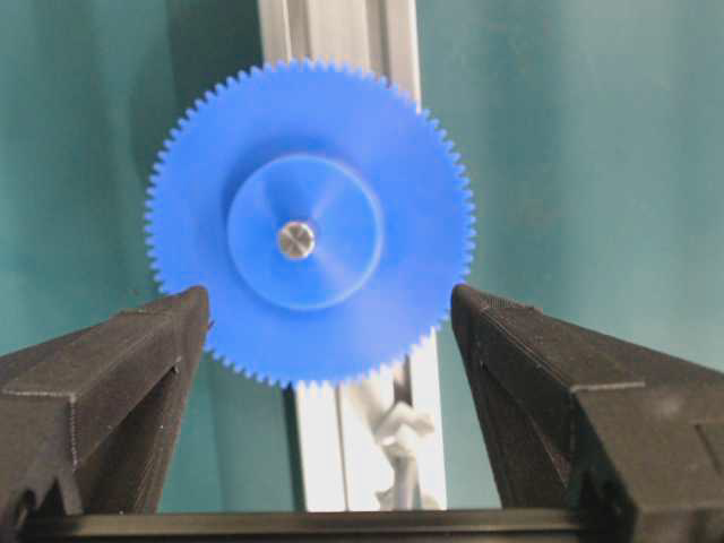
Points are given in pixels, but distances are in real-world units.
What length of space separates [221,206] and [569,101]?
0.14 meters

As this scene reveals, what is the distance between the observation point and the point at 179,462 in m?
0.32

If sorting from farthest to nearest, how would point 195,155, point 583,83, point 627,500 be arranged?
1. point 583,83
2. point 195,155
3. point 627,500

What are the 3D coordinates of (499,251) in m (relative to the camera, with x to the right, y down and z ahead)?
(0.061, -0.006, 0.292)

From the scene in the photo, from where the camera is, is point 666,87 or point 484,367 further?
point 666,87

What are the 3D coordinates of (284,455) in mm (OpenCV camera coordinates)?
(-28, 81, 310)

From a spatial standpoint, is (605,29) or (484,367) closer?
(484,367)

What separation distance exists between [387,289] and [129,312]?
5.05 inches

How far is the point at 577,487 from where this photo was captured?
0.10m

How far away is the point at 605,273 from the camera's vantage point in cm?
29.0

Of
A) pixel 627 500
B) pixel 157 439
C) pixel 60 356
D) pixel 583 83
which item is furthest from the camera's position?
pixel 583 83

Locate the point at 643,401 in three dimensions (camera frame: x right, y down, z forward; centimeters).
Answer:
(3.8, 1.8, 9.4)

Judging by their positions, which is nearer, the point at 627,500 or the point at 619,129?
the point at 627,500

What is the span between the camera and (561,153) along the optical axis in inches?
11.18

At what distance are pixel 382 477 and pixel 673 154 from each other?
0.17 metres

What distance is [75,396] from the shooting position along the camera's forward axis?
0.10 m

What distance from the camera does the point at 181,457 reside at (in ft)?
1.03

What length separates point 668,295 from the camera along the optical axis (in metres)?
0.29

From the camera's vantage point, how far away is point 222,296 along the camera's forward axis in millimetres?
256

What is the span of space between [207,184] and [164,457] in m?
0.13

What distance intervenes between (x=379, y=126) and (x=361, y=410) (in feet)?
0.36

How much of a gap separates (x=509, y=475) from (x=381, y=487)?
0.525ft

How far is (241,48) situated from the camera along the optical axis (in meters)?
0.28
